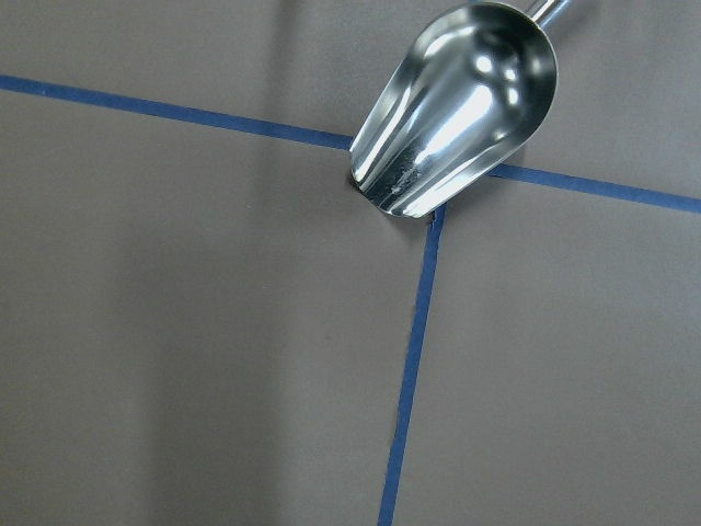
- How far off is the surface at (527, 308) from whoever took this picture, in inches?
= 14.5
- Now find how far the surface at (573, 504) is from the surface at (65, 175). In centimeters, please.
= 43.5
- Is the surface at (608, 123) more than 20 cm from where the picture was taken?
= Yes.
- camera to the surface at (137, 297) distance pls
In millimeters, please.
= 360
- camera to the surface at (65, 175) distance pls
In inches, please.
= 14.1
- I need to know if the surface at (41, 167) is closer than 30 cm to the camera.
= No.
